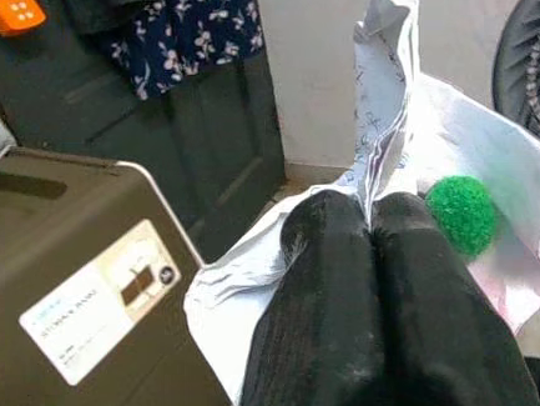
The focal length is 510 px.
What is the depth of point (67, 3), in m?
0.836
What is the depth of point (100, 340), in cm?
30.4
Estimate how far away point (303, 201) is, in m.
0.096
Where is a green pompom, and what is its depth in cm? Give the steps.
Location: (464, 214)
Edges: (442, 179), (488, 244)
Span in the image = sqrt((488 - 442)**2 + (244 - 179)**2) = 80 px
True span ~ 1.8 cm
Distance = focal length * true span / span in the image = 510 * 1.8 / 80 = 11.5 cm
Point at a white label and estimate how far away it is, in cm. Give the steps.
Location: (101, 302)
Edges: (44, 353), (167, 252)
Span in the image = sqrt((167 - 44)**2 + (353 - 252)**2) = 159 px
True span ~ 9.8 cm
Distance = focal length * true span / span in the image = 510 * 9.8 / 159 = 31.4 cm
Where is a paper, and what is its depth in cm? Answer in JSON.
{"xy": [423, 170], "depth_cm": 12.2}
